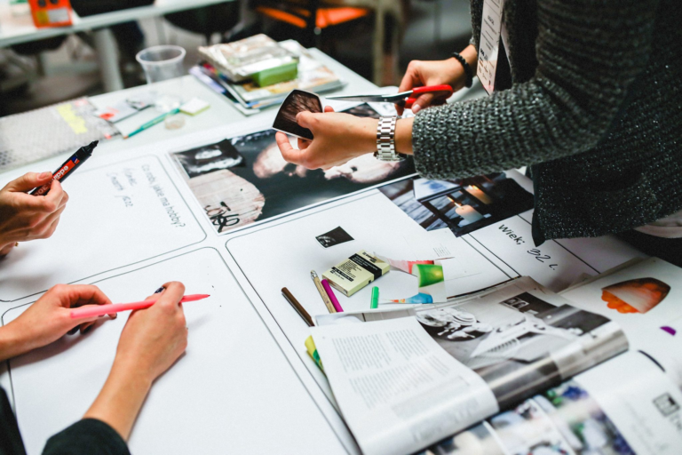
| the pink pen at <126, 307> range from camera | 75.8 cm |
| the black marker pen at <67, 167> range from camera | 87.3 cm |
| the pink pen at <126, 307> to the black and white photograph at <272, 179> straight line | 34.1 cm |
| viewer distance to the red-handled scissors at <399, 96> | 98.7 cm |
| the black and white photograph at <272, 179> camera distance | 102.2 cm |
